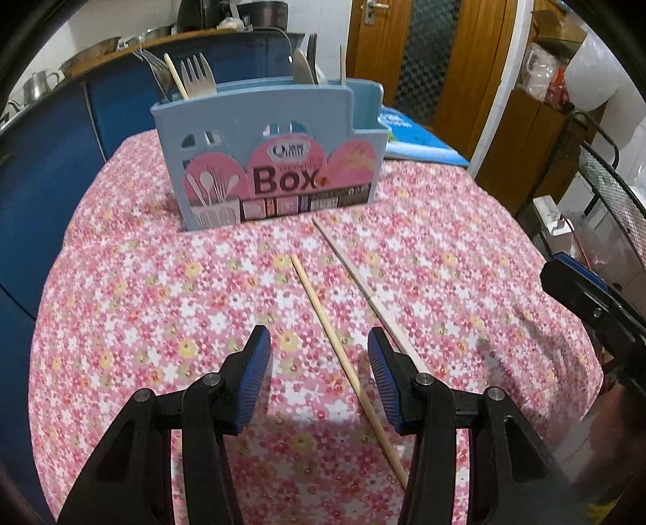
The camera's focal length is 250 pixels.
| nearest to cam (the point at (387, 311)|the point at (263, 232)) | point at (387, 311) |
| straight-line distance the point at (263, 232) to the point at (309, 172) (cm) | 6.1 |
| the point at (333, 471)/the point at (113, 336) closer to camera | point at (333, 471) |
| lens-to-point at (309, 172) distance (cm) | 18.5 |
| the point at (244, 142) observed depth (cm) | 15.1 |
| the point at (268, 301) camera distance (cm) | 15.9 |
